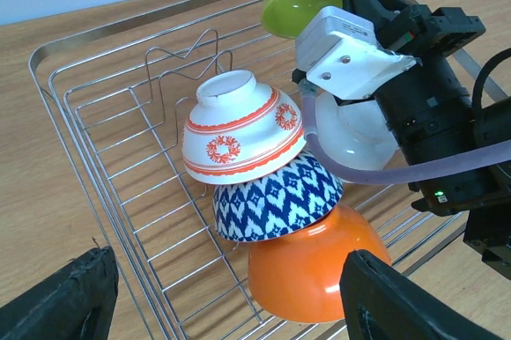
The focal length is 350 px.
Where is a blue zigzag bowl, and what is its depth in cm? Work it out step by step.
Location: (277, 197)
Edges: (266, 175), (289, 233)
Apparent size = sqrt((289 - 266)^2 + (233 - 175)^2) = 62 px
Actual size: about 4.5 cm
Distance from the camera = focal length * actual size / apparent size = 350 * 4.5 / 62 = 25.4 cm
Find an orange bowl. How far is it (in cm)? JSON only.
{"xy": [322, 268], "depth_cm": 23.8}
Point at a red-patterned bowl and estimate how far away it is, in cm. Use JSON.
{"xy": [242, 133], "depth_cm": 25.7}
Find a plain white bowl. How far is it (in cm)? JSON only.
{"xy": [352, 138], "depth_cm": 34.3}
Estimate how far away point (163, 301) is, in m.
0.324
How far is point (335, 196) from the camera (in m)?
0.267
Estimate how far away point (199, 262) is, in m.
0.343
